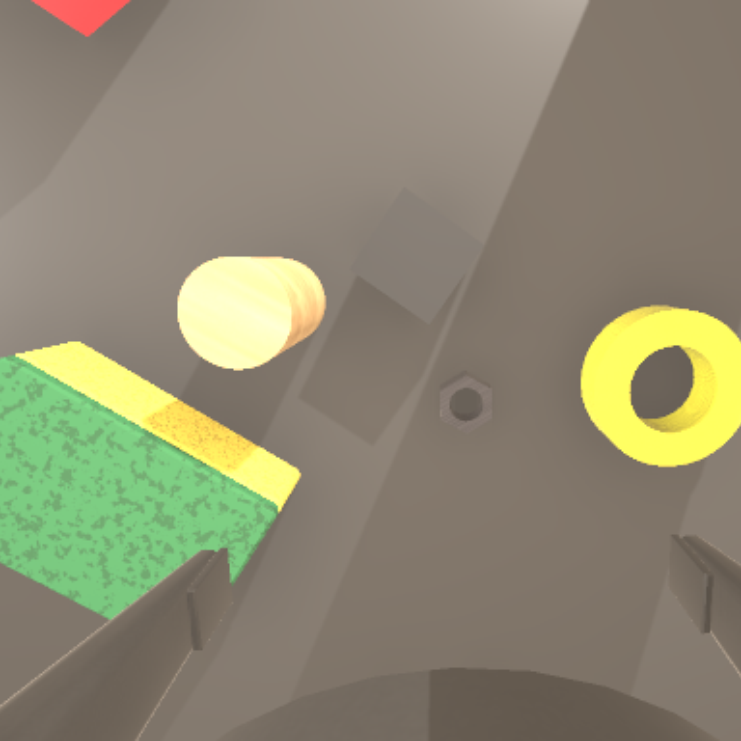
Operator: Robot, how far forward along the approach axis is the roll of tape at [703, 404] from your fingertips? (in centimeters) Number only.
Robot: 7.5
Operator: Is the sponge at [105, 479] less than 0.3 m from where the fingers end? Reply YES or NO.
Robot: YES
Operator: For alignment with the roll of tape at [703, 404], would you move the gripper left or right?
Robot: right
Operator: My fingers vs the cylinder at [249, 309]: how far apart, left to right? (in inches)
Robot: left: 2.2
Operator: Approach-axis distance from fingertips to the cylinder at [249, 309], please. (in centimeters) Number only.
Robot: 2.9
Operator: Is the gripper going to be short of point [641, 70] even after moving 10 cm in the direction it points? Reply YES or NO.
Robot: NO
